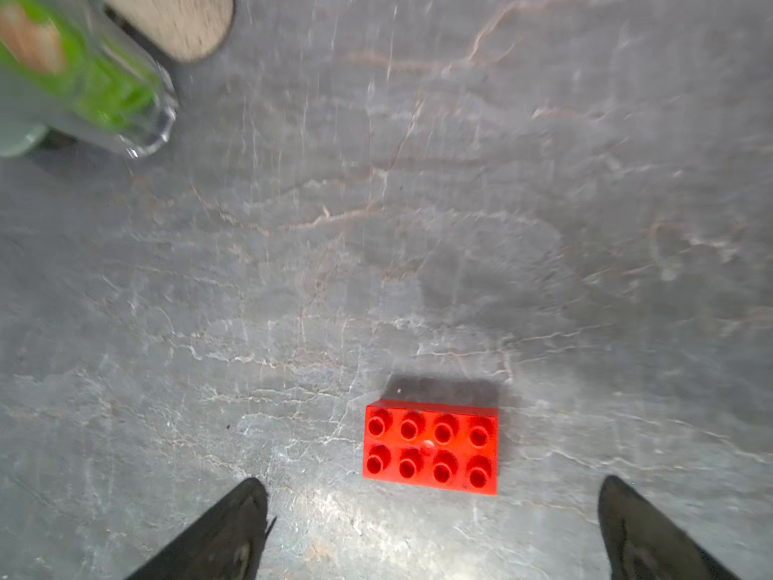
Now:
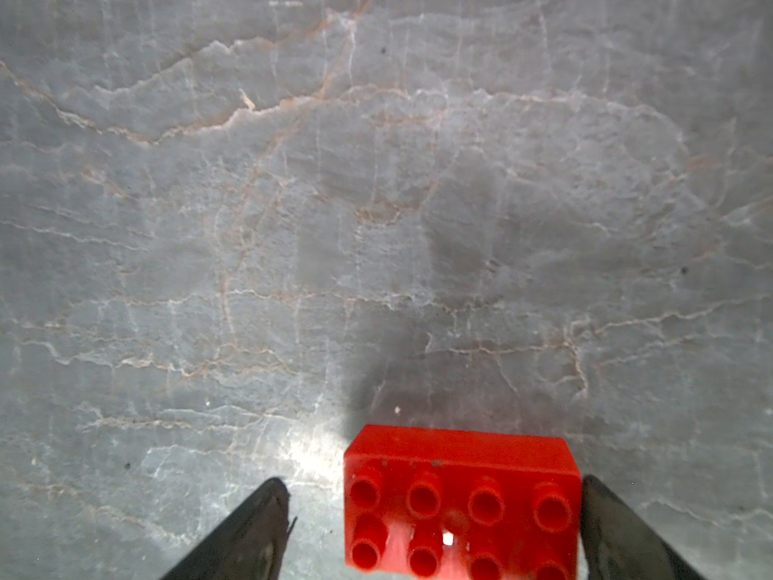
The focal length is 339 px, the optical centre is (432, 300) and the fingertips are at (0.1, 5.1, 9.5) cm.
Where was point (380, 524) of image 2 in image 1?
[384, 447]
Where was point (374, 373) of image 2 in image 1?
[386, 367]
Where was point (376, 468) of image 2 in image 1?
[383, 412]
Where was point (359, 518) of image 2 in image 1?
[372, 444]
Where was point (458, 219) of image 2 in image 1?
[438, 278]
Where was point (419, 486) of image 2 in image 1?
[406, 422]
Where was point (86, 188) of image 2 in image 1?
[229, 256]
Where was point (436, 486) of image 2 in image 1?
[415, 422]
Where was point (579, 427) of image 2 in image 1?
[507, 402]
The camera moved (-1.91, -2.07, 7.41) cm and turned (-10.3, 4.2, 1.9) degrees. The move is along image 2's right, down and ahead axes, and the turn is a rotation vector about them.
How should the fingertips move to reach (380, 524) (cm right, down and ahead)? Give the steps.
Same point in image 1: (384, 447)
Lens distortion: small
Without the rotation = (384, 447) rotated by (10.3, -4.2, -1.9) degrees = (366, 382)
Shift in y = 382 - 524 = -142 px
Pixels from centre = 382 - 300 = 82 px
Depth = (focal length * move down - pixels from centre * move ahead) / shift = (339 * (-2.07) - 82 * 7.41) / (-142) = (-701.73 - 607.62) / (-142) = -1309.35 / (-142) = 9.2 cm
Right of the camera ≈ -1.4 cm
Down from the camera ≈ 5.7 cm
From the fingertips = (right, down, depth) - fingertips = (-1.4, 5.7, 9.2) - (0.1, 5.1, 9.5) = (-1.5, 0.6, -0.3) cm
Would the fingertips close on that exact spot? yes
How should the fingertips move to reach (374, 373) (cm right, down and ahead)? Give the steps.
Same point in image 1: (386, 367)
Lens distortion: small
Without the rotation = (386, 367) rotated by (10.3, -4.2, -1.9) degrees = (363, 308)
Shift in y = 308 - 373 = -65 px
Pixels from centre = 308 - 300 = 8 px
Depth = (focal length * move down - pixels from centre * move ahead) / shift = (339 * (-2.07) - 8 * 7.41) / (-65) = (-701.73 - 59.28) / (-65) = -761.01 / (-65) = 11.7 cm
Right of the camera ≈ -2.0 cm
Down from the camera ≈ 2.3 cm
From the fingertips = (right, down, depth) - fingertips = (-2.0, 2.3, 11.7) - (0.1, 5.1, 9.5) = (-2.1, -2.8, 2.2) cm
Would the fingertips close on that exact spot? no
